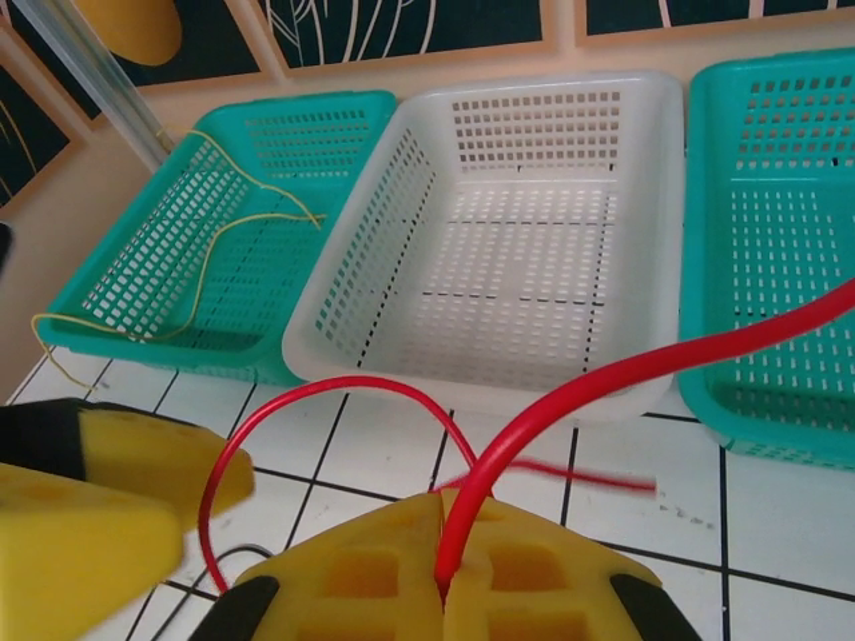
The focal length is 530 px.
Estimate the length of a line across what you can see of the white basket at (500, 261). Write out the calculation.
Actual span ≈ 26.7 cm
Edges: (326, 243), (680, 243)
Span in the image = 680 − 326 = 354 px
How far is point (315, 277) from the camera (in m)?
0.417
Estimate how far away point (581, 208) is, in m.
0.530
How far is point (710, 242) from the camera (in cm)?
34.9
